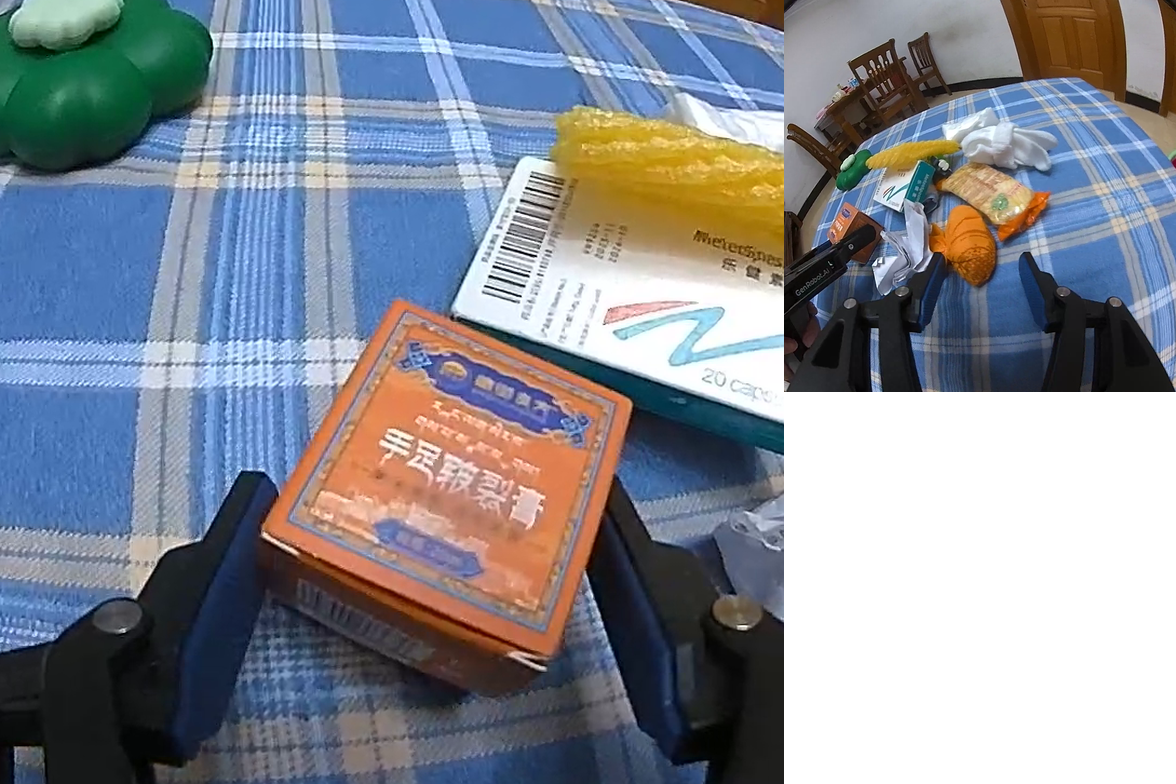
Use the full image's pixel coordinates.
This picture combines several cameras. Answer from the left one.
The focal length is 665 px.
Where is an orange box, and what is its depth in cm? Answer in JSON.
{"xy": [456, 487], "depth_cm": 9.1}
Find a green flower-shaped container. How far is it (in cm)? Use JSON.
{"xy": [78, 88], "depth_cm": 16.4}
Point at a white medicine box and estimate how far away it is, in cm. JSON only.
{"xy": [661, 303], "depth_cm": 14.1}
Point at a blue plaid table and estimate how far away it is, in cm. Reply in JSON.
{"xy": [13, 358], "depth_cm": 13.5}
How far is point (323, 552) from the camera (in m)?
0.083
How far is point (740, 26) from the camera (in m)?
0.356
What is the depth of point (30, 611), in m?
0.103
